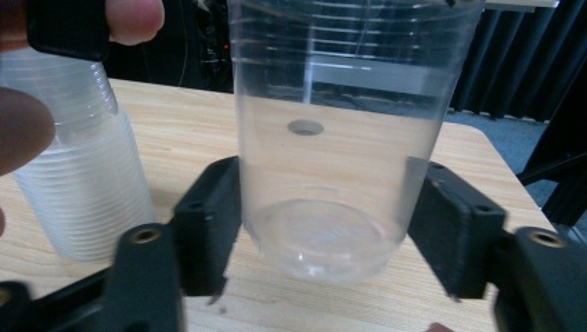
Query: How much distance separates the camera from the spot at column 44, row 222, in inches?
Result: About 7.7in
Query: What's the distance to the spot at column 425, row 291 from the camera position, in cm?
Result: About 20.8cm
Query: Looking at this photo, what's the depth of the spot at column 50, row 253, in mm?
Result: About 216mm
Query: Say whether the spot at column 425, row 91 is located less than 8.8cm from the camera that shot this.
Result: Yes
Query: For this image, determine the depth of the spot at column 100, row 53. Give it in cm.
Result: About 9.5cm
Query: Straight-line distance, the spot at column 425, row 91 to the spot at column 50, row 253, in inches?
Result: About 10.5in
